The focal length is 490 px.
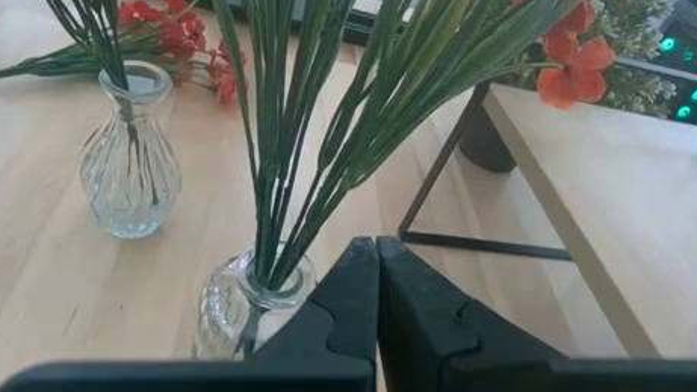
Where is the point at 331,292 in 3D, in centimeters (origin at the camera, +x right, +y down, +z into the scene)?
(-0.3, 1.5, 7.8)

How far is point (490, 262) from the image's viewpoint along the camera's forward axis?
1.346ft

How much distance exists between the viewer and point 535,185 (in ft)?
0.826

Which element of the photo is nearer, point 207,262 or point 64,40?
point 207,262

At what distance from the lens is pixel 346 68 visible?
1.896ft

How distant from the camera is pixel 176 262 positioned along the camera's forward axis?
12.56 inches

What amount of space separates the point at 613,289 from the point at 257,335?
144 millimetres

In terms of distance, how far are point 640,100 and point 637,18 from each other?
0.209ft

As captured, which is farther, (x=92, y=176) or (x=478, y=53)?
(x=92, y=176)

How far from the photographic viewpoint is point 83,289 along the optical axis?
0.936 ft

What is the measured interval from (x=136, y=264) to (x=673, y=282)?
28.8cm

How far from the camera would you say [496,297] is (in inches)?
15.13

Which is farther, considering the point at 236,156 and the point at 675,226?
the point at 236,156

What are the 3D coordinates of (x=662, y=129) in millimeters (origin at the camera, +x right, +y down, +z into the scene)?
(208, -44, 331)

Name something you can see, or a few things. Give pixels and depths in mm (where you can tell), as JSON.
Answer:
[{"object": "jar vase", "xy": [250, 309]}, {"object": "ribbed vase", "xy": [127, 171], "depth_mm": 294}]

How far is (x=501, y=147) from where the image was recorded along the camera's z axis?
0.490 metres

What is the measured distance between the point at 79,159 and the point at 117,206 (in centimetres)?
8.1

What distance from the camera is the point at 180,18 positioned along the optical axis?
0.456m
